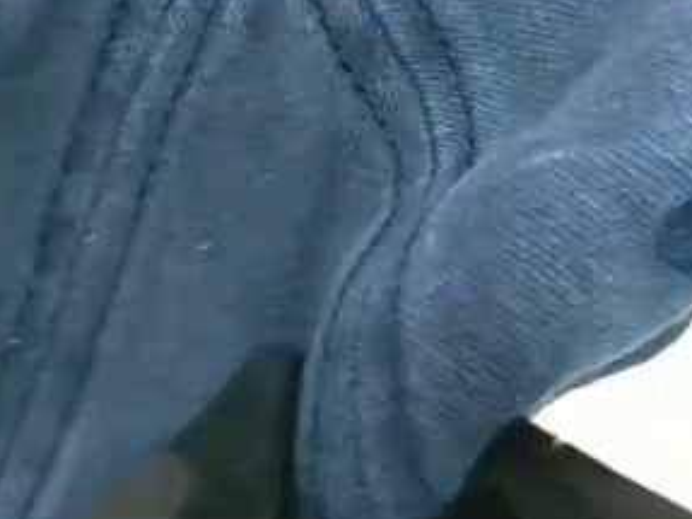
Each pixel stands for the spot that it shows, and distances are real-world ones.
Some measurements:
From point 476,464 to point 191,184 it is 53 millimeters.
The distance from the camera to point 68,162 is 103 millimeters.
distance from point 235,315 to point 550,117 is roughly 49 millimeters
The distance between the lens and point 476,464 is 75 millimeters.
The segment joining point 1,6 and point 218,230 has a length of 39 millimeters.
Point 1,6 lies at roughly 93 millimeters from the camera.
